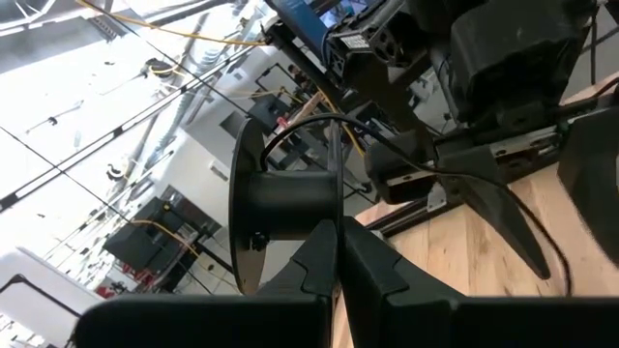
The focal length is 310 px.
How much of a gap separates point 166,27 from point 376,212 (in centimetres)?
391.9

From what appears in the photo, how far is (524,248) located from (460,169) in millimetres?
54

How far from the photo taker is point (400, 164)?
20.4cm

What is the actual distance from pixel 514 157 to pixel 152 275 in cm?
286.6

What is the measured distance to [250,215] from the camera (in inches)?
5.13

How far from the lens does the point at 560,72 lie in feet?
0.57

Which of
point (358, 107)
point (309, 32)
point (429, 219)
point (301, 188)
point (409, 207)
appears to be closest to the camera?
point (301, 188)

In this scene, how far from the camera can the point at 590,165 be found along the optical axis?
162mm

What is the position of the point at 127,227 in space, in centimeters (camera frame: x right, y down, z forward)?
(-150.0, 41.1, 252.5)

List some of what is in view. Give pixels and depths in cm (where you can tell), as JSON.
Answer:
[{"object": "black spool", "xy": [285, 198], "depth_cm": 13.0}, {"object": "thin black cord", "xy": [319, 117]}]

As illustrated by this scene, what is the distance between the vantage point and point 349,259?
3.31 inches

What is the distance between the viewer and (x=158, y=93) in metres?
4.10

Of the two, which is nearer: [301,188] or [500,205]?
[301,188]

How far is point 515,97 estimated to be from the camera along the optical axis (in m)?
0.18

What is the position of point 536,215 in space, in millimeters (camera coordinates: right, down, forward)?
(379, 64, 524)

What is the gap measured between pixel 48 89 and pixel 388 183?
3713 millimetres

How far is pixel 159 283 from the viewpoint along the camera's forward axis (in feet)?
8.29

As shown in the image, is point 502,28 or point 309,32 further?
point 309,32
